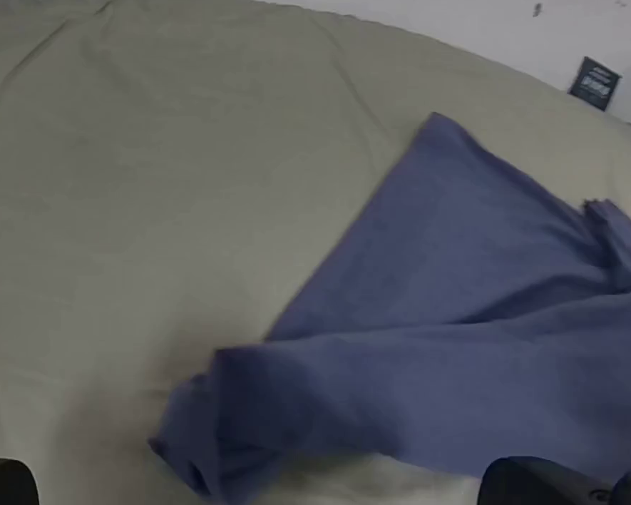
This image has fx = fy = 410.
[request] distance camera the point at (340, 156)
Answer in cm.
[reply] Roughly 39.0 cm.
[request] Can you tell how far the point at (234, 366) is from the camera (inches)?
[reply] Looks like 8.0 in.
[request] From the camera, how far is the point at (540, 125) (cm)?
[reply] 65.1 cm, roughly.
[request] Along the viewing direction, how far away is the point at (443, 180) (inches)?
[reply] 15.5 in from the camera.
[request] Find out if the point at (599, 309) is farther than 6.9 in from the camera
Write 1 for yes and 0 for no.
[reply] 1
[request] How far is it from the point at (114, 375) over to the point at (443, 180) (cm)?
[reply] Looks like 34.1 cm.
